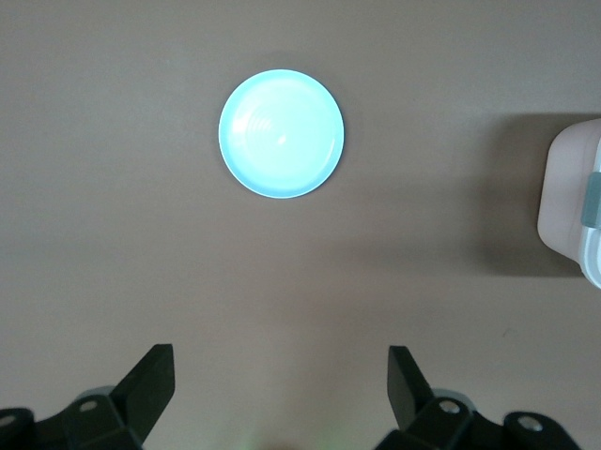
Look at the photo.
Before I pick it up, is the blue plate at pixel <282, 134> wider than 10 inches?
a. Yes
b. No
b. No
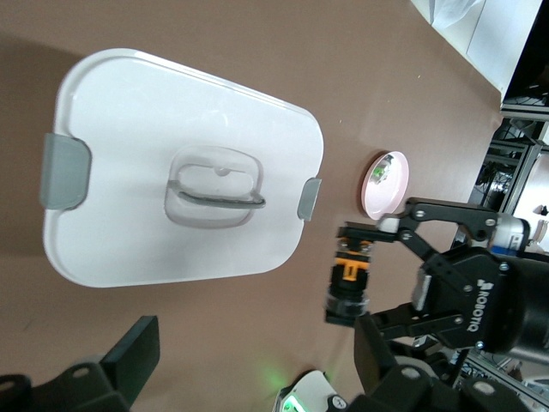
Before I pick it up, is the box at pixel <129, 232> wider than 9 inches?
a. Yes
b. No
a. Yes
